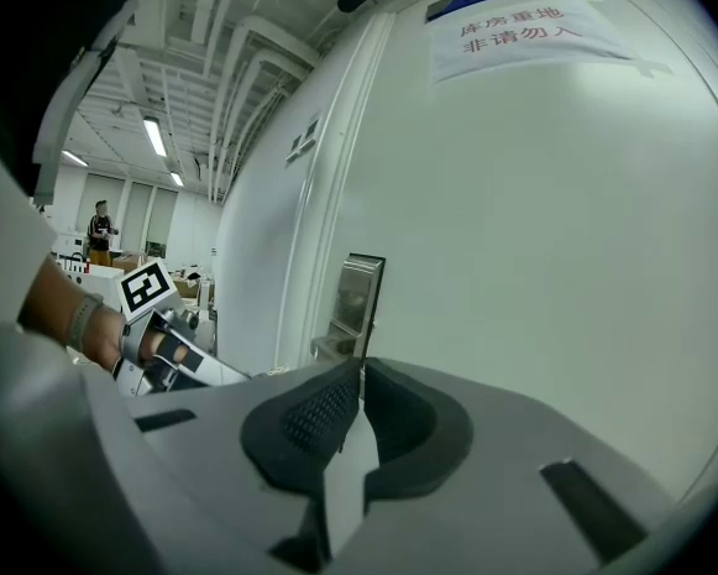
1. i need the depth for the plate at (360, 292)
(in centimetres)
25.8 cm
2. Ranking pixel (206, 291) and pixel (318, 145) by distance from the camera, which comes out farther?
Pixel (206, 291)
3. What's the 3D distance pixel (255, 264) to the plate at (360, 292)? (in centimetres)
65.7 cm
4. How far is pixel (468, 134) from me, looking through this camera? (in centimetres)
16.1 cm
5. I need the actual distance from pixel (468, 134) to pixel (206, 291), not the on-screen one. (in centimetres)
294.2 cm
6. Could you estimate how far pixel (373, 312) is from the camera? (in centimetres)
24.6 cm
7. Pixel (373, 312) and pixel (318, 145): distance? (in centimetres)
39.6 cm
